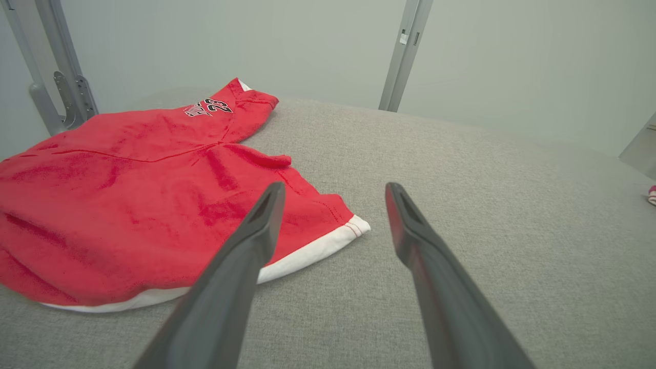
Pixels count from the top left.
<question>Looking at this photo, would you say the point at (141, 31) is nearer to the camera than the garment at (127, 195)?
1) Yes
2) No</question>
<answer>2)</answer>
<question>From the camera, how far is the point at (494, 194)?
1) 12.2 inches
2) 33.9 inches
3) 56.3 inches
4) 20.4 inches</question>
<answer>1)</answer>
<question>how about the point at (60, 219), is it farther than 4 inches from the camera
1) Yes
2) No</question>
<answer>1)</answer>
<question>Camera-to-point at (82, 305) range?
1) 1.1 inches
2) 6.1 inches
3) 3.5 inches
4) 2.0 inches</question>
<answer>2)</answer>
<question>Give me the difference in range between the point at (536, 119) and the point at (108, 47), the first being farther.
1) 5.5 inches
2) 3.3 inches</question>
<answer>1)</answer>
